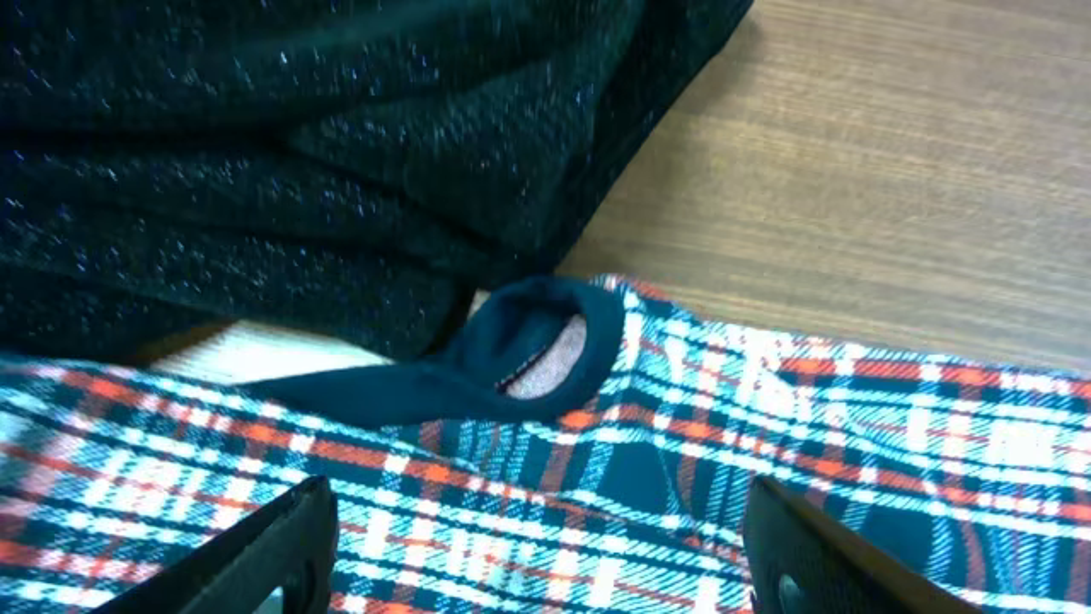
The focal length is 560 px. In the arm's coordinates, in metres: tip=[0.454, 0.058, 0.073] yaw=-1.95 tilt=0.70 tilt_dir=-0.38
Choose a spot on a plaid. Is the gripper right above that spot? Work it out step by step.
Plaid: at (573, 514)
Going straight down, the gripper lands at: (540, 479)
Offset right in the picture ≈ 0.010 m
Offset up in the picture ≈ -0.010 m
Picture right, in the arm's axes = (cos(yaw), sin(yaw)) = (cos(-1.95), sin(-1.95)) = (-0.370, -0.929)
Picture up, in the arm's axes = (-sin(yaw), cos(yaw)) = (0.929, -0.370)
Move = offset right * picture right + offset up * picture up = 0.010 * (-0.370, -0.929) + (-0.010) * (0.929, -0.370) = (-0.013, -0.006) m
Goal = tip + move = (0.454, 0.058) + (-0.013, -0.006) = (0.441, 0.052) m
Length of the move = sqrt((-0.013)^2 + (-0.006)^2) = 0.014 m
Lined up (within 0.02 m)? 0.014 < 0.02, so yes
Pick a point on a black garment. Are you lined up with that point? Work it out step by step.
Black garment: at (294, 162)
Going straight down, the gripper lands at: (540, 479)
Offset right in the picture ≈ -0.067 m
Offset up in the picture ≈ 0.081 m
Picture right, in the arm's axes = (cos(yaw), sin(yaw)) = (cos(-1.95), sin(-1.95)) = (-0.370, -0.929)
Picture up, in the arm's axes = (-sin(yaw), cos(yaw)) = (0.929, -0.370)
Move = offset right * picture right + offset up * picture up = -0.067 * (-0.370, -0.929) + 0.081 * (0.929, -0.370) = (0.100, 0.032) m
Goal = tip + move = (0.454, 0.058) + (0.100, 0.032) = (0.554, 0.090) m
Length of the move = sqrt(0.100^2 + 0.032^2) = 0.105 m
Lined up (within 0.02 m)? 0.105 >= 0.02, so no
